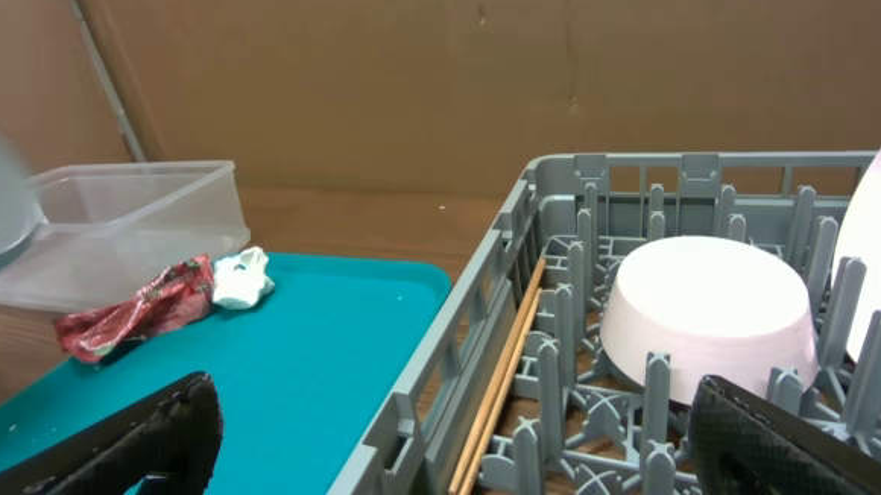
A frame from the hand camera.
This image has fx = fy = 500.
Question: Say the depth of the chopstick at (492,401). No need to be exact.
Answer: About 12 inches.

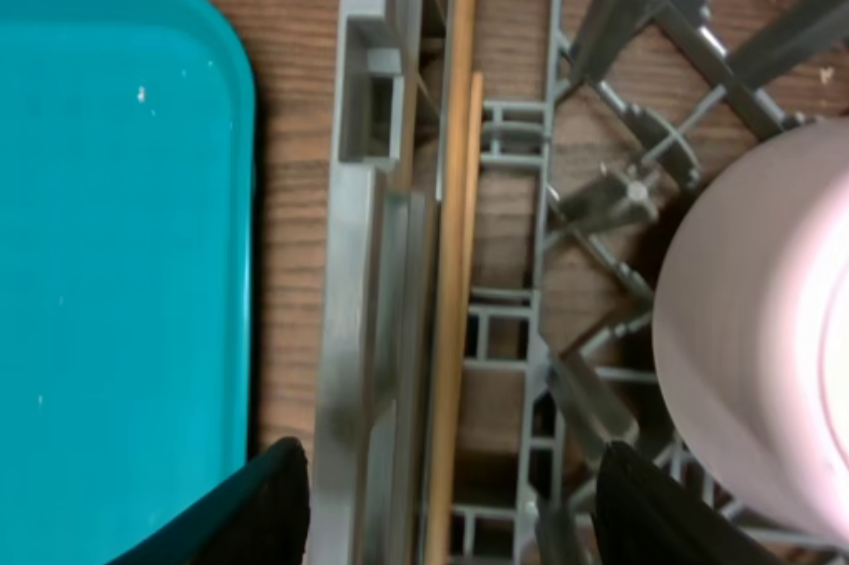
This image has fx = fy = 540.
Question: Say the depth of the wooden stick at (457,45). No need to be exact.
Answer: About 7 inches.

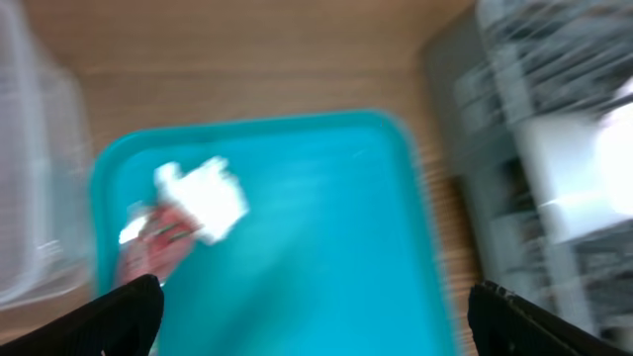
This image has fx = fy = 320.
Question: Say the depth of the grey dish rack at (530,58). No need to be exact.
Answer: About 15 inches.

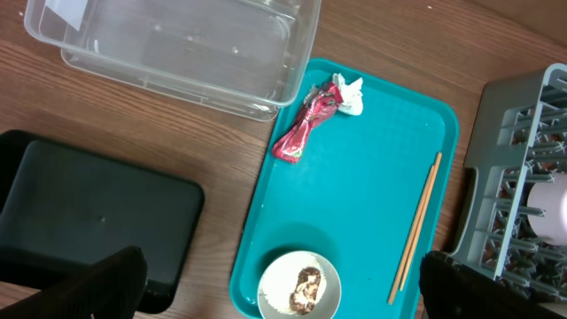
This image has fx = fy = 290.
Question: Say the depth of the tray at (333,207). No need to be exact.
Answer: About 18 inches.

